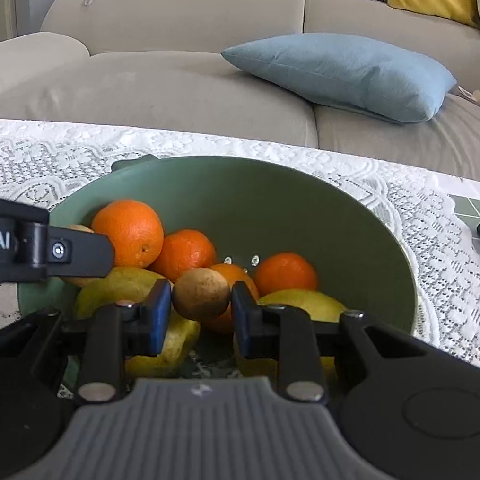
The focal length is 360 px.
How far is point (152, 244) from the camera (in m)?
0.210
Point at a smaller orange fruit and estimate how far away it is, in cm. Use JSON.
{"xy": [187, 248], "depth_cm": 22.6}
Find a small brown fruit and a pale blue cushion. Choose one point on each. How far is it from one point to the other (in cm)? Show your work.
Small brown fruit: pixel (200, 291), depth ≈ 12.9 cm
Pale blue cushion: pixel (344, 71), depth ≈ 57.5 cm
Difference in the image plane ≈ 37.9 cm
Depth difference = 57.5 − 12.9 = 44.6 cm
Distance = √(difference in the image plane² + depth difference²) = √(37.9² + 44.6²) = 58.5 cm
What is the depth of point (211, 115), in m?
0.574
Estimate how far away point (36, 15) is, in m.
1.379
